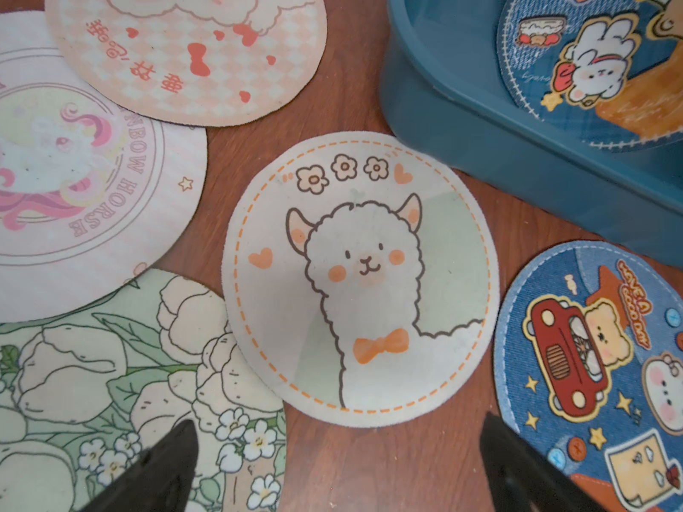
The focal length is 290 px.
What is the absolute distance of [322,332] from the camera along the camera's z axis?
6.62 inches

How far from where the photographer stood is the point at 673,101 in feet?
0.647

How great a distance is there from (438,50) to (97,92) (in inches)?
9.29

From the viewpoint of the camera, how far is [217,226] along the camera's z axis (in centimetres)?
17.3

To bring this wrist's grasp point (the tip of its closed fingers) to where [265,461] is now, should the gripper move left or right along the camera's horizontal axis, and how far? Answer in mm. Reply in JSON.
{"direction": "left", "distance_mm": 40}

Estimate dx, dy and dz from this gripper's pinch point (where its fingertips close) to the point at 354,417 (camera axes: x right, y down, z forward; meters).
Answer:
(0.007, 0.033, 0.067)

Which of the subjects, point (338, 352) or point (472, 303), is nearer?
point (338, 352)

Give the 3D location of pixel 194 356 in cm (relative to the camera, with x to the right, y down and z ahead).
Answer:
(-7.9, 5.1, 15.4)

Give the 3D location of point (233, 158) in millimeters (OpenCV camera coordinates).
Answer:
(-68, -58, 183)

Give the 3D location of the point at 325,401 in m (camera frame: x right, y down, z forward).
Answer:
(-0.009, 0.077, 0.160)

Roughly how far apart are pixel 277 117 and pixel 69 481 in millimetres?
215

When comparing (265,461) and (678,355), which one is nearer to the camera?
(265,461)

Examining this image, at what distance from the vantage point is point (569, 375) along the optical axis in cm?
18.9

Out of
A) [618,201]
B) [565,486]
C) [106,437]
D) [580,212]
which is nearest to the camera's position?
[565,486]

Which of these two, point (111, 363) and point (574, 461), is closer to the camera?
point (111, 363)

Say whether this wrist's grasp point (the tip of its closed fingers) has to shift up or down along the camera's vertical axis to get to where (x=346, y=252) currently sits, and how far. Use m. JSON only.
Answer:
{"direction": "up", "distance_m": 0.054}

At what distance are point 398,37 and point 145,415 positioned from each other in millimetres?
215

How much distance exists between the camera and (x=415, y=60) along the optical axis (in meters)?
0.136

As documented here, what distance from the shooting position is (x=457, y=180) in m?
0.206

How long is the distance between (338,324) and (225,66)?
0.174 m

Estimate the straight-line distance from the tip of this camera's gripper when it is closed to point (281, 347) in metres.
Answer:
0.075

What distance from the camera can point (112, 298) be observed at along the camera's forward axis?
15.4cm

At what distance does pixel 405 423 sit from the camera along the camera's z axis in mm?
166

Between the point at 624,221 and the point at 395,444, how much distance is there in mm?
195

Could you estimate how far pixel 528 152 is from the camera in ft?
0.520

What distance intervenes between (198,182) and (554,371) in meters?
0.254

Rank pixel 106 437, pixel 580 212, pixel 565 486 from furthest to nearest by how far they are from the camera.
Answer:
pixel 580 212 → pixel 106 437 → pixel 565 486
